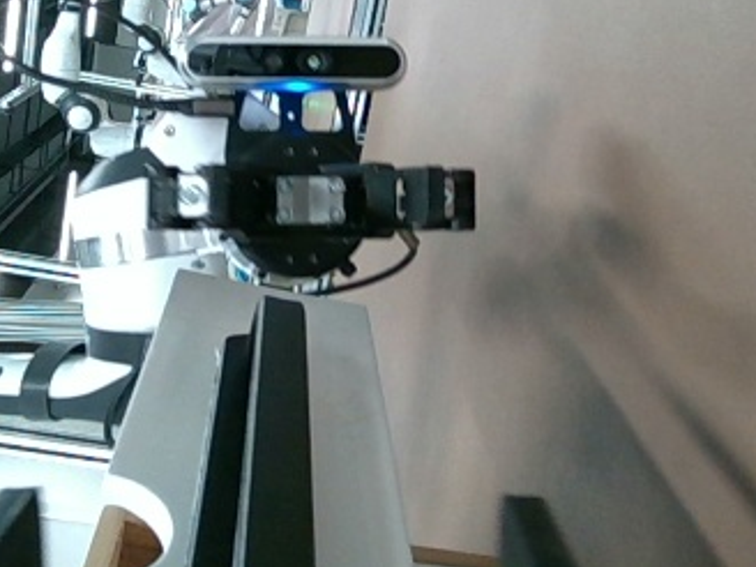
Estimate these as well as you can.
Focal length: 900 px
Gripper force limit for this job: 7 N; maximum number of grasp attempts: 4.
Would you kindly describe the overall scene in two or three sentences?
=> A white and black robot arm with a camera mounted on it is near a grey object that has a long black strip. A pale, plain surface with soft shadows fills the right side. Metal framing, cables and other robot parts can be seen at the upper left.
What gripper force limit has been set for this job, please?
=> 7 N
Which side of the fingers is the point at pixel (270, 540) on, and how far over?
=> 0.3cm left
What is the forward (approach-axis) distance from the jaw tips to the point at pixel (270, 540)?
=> 2.8cm
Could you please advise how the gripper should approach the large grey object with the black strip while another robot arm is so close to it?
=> Slowly, keeping clear of the other arm.
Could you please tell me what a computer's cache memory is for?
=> Cache memory keeps frequently used data close to the processor so it can be reached more quickly.
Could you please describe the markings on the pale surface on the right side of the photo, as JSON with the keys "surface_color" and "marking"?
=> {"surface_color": "pale beige", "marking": "soft, blurry dark shadows"}
